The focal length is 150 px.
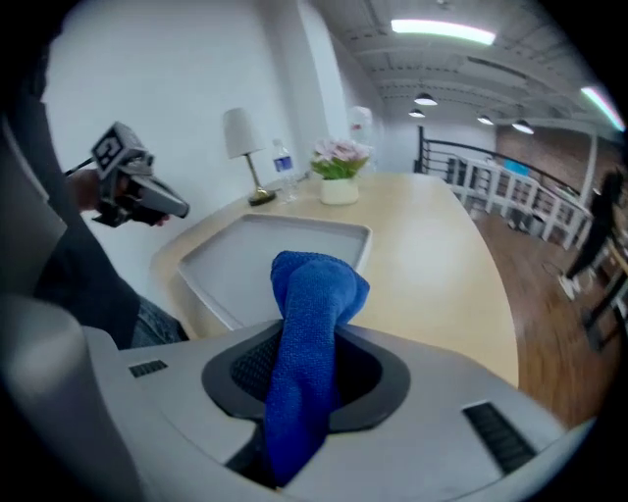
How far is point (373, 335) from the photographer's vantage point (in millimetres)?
73

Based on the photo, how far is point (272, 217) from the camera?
396mm

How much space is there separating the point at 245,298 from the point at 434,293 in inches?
11.01

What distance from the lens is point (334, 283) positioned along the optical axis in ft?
0.342

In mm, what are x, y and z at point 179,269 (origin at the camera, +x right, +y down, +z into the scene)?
(-306, 48, 275)

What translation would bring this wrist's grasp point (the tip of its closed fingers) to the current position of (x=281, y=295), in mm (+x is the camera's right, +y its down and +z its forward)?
(-16, -16, 6)

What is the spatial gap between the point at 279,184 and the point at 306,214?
51.2 cm

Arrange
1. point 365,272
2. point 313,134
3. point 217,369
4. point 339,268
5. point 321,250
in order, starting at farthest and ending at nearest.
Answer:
point 313,134, point 321,250, point 365,272, point 339,268, point 217,369

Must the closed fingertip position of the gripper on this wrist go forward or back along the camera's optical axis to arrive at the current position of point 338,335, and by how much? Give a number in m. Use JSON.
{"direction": "back", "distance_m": 0.028}

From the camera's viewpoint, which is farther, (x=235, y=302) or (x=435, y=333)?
(x=235, y=302)

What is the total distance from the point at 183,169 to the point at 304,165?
0.956 meters

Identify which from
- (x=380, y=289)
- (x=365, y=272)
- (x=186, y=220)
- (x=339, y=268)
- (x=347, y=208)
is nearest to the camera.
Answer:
(x=339, y=268)

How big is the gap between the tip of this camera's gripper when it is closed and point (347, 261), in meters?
0.149

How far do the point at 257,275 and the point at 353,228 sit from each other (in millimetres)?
202

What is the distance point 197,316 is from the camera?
0.659 feet

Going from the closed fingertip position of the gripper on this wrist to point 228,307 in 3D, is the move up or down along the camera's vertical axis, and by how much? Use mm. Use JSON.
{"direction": "down", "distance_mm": 38}

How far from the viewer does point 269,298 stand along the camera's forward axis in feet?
0.672

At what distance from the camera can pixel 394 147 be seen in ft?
12.720

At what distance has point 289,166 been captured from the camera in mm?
475

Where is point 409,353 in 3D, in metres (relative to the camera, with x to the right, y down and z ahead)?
(0.046, 0.049, 0.053)

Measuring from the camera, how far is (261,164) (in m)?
0.848

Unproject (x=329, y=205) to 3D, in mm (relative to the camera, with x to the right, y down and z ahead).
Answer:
(59, -138, 459)

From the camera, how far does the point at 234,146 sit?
44.4cm

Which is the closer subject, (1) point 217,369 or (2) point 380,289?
(1) point 217,369

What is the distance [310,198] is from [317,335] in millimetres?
523

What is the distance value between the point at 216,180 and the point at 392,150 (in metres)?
5.411
